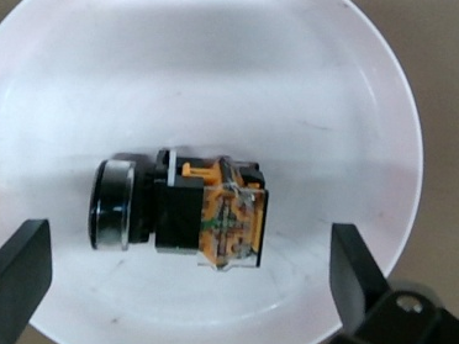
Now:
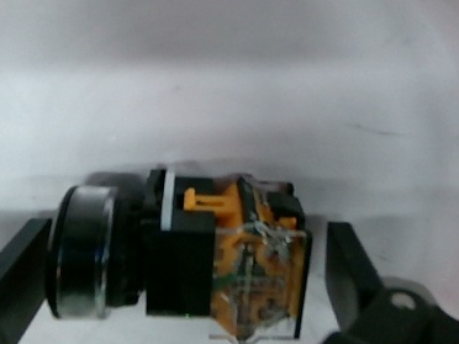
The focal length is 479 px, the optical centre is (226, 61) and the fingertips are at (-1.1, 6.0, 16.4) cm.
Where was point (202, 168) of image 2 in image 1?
[195, 151]
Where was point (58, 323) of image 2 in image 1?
[96, 253]
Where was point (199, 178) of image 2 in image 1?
[192, 158]
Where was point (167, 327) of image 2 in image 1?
[169, 258]
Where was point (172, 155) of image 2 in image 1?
[173, 142]
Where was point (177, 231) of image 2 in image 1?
[178, 187]
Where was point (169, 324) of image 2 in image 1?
[171, 256]
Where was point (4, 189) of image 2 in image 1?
[51, 164]
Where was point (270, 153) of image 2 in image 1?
[243, 141]
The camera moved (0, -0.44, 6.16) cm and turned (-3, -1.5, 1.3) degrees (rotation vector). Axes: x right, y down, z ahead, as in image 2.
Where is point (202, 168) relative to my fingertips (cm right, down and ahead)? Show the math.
In image 1: (195, 151)
Lens distortion: small
With the camera's turn undone = (195, 151) rotated by (3, 1.5, -1.3) degrees = (210, 126)
Disparity in y = 126 - 168 = -42 px
Pixels from centre = 126 - 61 = 65 px
Depth = (focal length * move down - pixels from centre * move ahead) / disparity = (479 * (-0.44) - 65 * 6.16) / (-42) = (-210.76 - 400.4) / (-42) = -611.16 / (-42) = 14.6 cm
Right of the camera = (x - centre x) * depth / focal length = (202 - 226) * 14.6 / 479 = -0.7 cm
Down from the camera = (y - centre y) * depth / focal length = (168 - 61) * 14.6 / 479 = 3.3 cm
From the fingertips = (right, down, depth) - fingertips = (-0.7, 3.3, 14.6) - (-1.1, 6.0, 16.4) = (0.4, -2.7, -1.8) cm
Between the fingers? no
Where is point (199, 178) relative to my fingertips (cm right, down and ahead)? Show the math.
In image 1: (192, 158)
Lens distortion: small
With the camera's turn undone = (192, 158) rotated by (3, 1.5, -1.3) degrees = (207, 133)
Disparity in y = 133 - 178 = -45 px
Pixels from centre = 133 - 61 = 72 px
Depth = (focal length * move down - pixels from centre * move ahead) / disparity = (479 * (-0.44) - 72 * 6.16) / (-45) = (-210.76 - 443.52) / (-45) = -654.28 / (-45) = 14.5 cm
Right of the camera = (x - centre x) * depth / focal length = (199 - 226) * 14.5 / 479 = -0.8 cm
Down from the camera = (y - centre y) * depth / focal length = (178 - 61) * 14.5 / 479 = 3.5 cm
From the fingertips = (right, down, depth) - fingertips = (-0.8, 3.5, 14.5) - (-1.1, 6.0, 16.4) = (0.3, -2.5, -1.9) cm
Between the fingers? no
